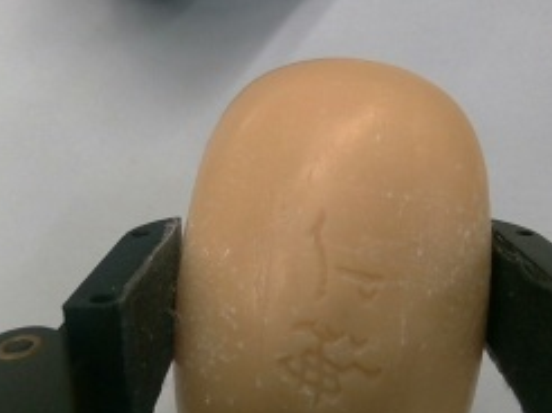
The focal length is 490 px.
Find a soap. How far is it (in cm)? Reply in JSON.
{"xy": [337, 259], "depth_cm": 7.9}
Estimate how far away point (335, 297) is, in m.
0.079
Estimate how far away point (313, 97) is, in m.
0.086
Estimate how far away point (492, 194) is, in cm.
17.2
